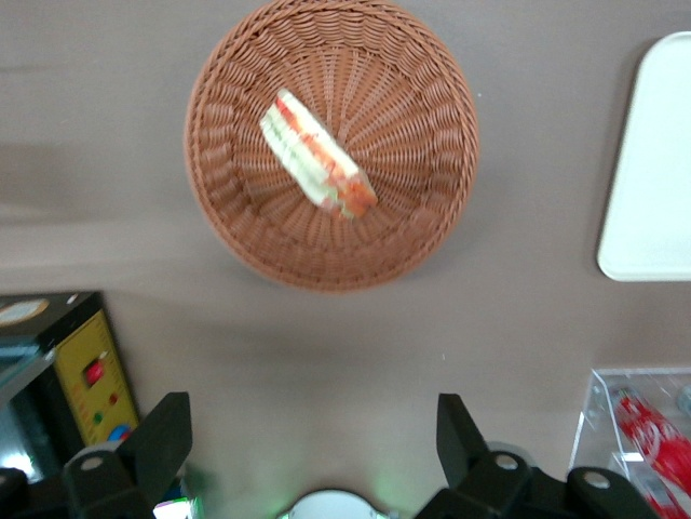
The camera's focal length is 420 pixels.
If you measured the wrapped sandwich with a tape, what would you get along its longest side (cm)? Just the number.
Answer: 13.9
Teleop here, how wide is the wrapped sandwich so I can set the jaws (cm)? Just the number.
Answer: 4.9
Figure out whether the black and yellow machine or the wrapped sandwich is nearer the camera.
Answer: wrapped sandwich
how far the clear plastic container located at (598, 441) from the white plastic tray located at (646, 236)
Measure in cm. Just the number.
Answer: 31.1
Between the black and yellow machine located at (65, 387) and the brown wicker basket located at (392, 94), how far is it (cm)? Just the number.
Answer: 47.6
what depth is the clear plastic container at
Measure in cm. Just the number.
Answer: 60.3
